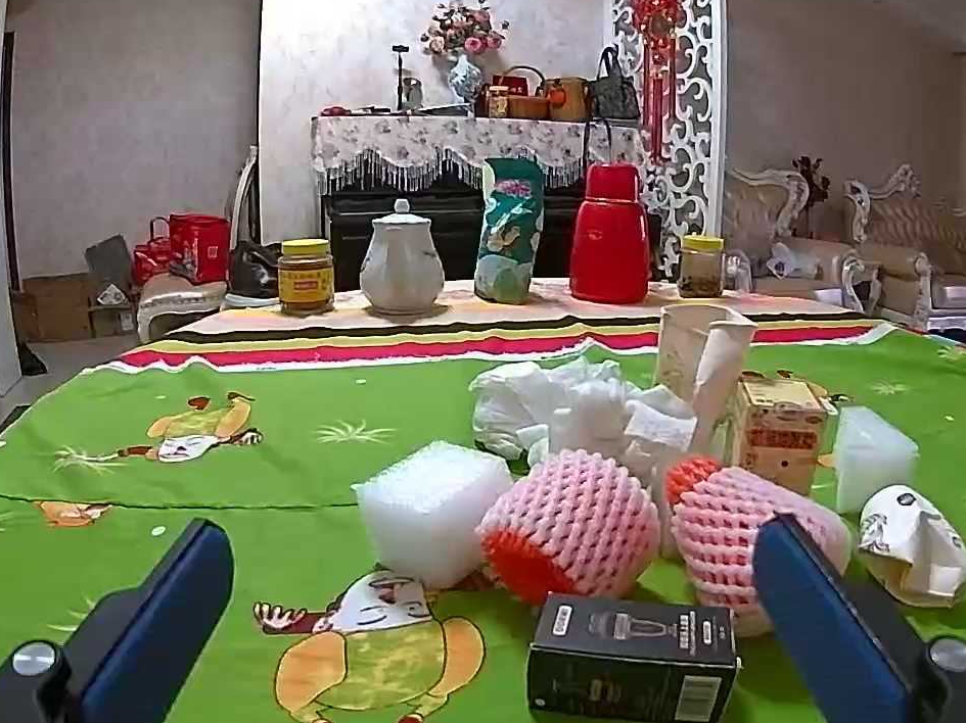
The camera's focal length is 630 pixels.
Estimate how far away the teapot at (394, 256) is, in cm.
95.3
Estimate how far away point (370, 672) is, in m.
0.262
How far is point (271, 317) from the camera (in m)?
0.919
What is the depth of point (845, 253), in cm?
327.3
